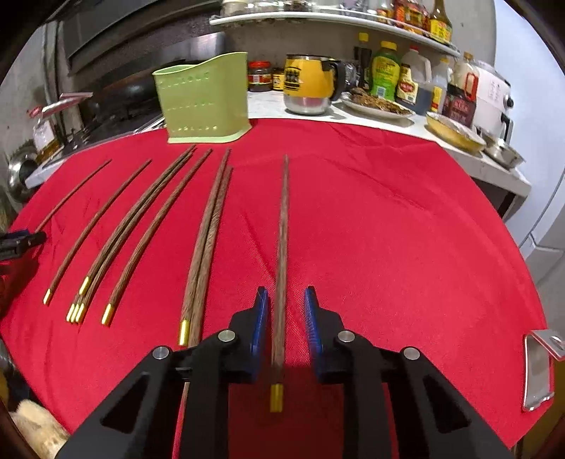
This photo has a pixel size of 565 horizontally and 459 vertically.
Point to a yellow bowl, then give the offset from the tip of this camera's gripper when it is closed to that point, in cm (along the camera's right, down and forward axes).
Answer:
[455, 134], offset (38.6, -27.9, 20.5)

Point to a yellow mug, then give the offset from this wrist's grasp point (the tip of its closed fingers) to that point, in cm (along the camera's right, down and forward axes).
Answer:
[311,81], offset (4.8, -33.6, 19.7)

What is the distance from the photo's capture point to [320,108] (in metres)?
0.377

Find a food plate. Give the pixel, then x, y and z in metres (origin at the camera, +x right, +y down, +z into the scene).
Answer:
(378, 102), at (0.230, -0.342, 0.423)

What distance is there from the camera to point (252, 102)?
48.6 centimetres

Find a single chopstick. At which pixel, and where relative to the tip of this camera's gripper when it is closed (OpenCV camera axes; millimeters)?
(282, 247), offset (-3, -32, 28)

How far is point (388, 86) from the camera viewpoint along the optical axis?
0.527 m

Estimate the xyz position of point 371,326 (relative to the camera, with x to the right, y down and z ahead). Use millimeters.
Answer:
(53, 52, 119)

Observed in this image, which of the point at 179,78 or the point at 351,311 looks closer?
the point at 351,311

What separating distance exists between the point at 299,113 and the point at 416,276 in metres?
0.389

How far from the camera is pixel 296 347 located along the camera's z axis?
11.2 cm

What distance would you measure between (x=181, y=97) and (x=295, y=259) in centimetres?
28.7

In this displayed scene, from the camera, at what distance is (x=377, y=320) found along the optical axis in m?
0.121

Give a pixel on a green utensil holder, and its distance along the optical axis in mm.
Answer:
[204, 99], 240 mm

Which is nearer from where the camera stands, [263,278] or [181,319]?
[181,319]

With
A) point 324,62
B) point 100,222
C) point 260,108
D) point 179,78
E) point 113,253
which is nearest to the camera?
point 113,253

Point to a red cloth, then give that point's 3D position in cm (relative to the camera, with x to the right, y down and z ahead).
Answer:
(388, 219), at (9.3, -2.0, 18.0)

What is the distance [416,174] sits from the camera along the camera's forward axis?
9.30 inches

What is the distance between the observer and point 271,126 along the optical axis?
327 millimetres

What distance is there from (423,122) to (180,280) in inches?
27.13

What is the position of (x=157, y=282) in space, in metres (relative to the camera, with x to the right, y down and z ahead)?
(-0.093, 0.030, 0.137)

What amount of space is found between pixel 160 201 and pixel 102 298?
116 millimetres

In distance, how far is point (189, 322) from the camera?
11.7 centimetres
